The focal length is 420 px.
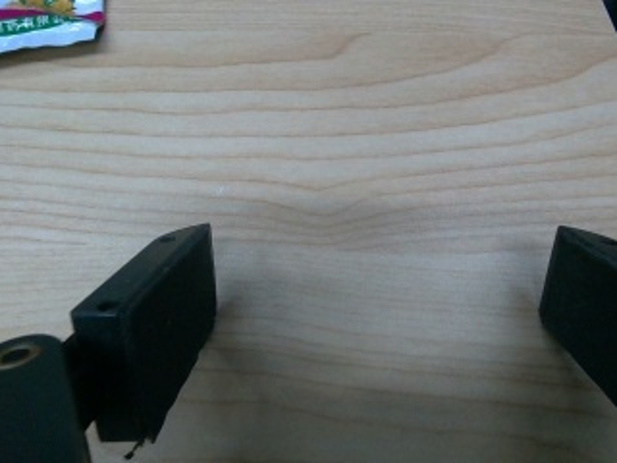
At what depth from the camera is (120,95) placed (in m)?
0.142

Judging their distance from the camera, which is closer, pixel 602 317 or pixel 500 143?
pixel 602 317

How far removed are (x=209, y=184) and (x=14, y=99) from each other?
0.253 feet

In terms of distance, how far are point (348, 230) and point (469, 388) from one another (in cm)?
4.9

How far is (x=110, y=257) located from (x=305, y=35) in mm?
99

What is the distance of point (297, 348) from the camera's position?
0.100m

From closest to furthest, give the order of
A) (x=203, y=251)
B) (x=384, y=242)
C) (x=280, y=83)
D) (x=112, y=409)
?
(x=112, y=409), (x=203, y=251), (x=384, y=242), (x=280, y=83)

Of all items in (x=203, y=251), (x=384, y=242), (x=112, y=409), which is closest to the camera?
(x=112, y=409)

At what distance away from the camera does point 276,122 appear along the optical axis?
132mm

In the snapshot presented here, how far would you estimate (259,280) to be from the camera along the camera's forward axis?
0.109 meters

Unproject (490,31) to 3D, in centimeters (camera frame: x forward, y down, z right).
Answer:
(14.7, -7.2, 6.6)

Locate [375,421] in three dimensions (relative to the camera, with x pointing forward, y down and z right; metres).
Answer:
(0.091, 0.042, 0.015)

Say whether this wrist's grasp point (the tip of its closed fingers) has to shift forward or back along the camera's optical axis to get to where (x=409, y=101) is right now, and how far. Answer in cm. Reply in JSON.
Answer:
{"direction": "forward", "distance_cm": 2.2}

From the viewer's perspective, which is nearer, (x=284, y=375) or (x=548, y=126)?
(x=284, y=375)

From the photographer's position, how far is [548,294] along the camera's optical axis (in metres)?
0.088

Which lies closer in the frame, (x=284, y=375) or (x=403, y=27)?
(x=284, y=375)

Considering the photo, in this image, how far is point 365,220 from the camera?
0.375ft

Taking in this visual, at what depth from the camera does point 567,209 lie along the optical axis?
11.2 centimetres

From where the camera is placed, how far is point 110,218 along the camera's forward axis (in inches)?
4.73

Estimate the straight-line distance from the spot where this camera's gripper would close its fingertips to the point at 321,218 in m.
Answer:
0.017

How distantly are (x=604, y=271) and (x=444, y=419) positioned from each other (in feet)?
0.151

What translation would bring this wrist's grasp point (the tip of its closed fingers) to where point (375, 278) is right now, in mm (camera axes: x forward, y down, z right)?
(-5, 6, 1)

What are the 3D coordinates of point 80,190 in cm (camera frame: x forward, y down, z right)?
(12.5, -1.2, -6.6)

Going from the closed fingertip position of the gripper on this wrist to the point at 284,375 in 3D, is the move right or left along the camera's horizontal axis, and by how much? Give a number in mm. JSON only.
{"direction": "left", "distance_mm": 22}

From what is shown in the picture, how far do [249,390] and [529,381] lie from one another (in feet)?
0.210

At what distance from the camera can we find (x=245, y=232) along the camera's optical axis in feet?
0.378

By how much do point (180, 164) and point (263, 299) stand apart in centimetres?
5.0
